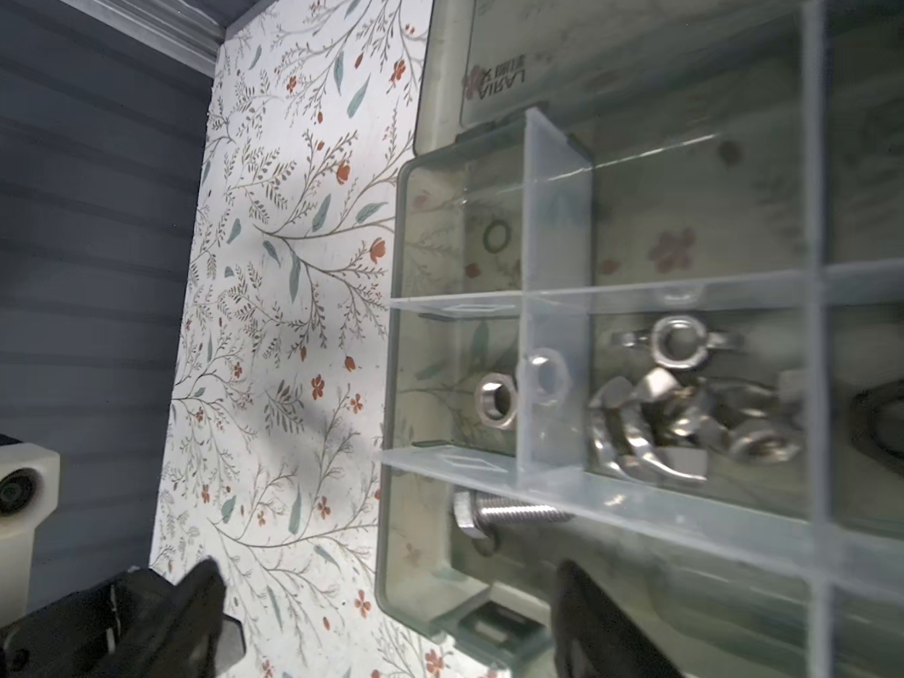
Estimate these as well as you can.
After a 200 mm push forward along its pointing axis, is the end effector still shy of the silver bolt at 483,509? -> no
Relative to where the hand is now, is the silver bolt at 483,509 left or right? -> right
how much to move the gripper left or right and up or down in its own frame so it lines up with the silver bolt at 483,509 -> right 45 mm, then down 70 mm
